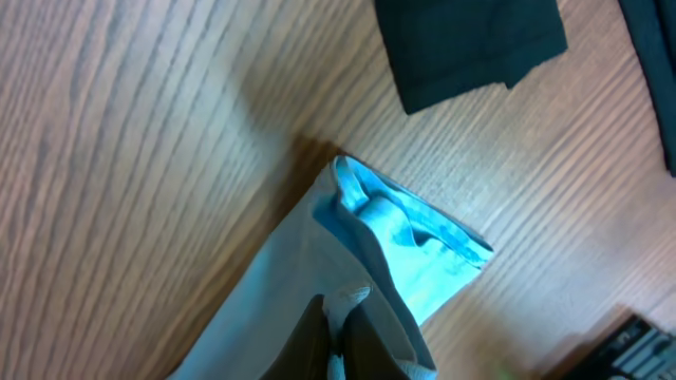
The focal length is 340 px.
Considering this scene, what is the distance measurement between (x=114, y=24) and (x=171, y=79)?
0.124ft

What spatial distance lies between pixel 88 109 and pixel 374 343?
213mm

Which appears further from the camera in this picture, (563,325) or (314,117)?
(563,325)

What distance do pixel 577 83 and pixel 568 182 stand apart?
73 millimetres

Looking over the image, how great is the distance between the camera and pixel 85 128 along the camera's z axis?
199 mm

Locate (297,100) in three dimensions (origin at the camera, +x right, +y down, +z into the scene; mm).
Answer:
(-23, -54, 209)

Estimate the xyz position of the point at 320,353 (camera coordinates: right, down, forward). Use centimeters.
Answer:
(-0.3, 3.1, 6.5)

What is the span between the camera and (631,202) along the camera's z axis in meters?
0.27

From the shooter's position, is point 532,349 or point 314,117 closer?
point 314,117

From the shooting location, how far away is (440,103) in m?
0.22

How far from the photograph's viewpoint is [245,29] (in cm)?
19.0

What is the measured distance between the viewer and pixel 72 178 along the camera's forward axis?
209 mm

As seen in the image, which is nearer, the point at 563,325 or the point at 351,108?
the point at 351,108

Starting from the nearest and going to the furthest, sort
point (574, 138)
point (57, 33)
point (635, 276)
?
point (57, 33)
point (574, 138)
point (635, 276)

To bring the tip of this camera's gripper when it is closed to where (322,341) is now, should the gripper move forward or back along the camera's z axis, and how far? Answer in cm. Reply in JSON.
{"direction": "back", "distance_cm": 2.7}

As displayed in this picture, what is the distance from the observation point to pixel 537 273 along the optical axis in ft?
0.95

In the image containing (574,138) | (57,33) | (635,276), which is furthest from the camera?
(635,276)

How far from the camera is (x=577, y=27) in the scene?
213mm

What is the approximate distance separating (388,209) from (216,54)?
0.14 meters

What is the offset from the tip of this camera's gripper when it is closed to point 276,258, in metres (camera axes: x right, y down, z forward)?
(-0.041, 0.013, 0.142)

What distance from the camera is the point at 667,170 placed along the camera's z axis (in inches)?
10.41

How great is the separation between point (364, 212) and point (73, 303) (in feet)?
0.71

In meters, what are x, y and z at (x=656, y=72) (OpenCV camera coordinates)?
(0.216, -0.078, 0.228)

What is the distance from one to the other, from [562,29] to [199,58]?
0.22 metres

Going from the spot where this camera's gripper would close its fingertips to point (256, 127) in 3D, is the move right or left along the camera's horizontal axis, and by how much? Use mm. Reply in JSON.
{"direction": "left", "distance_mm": 49}

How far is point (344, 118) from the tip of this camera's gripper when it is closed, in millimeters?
146

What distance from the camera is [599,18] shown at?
0.21m
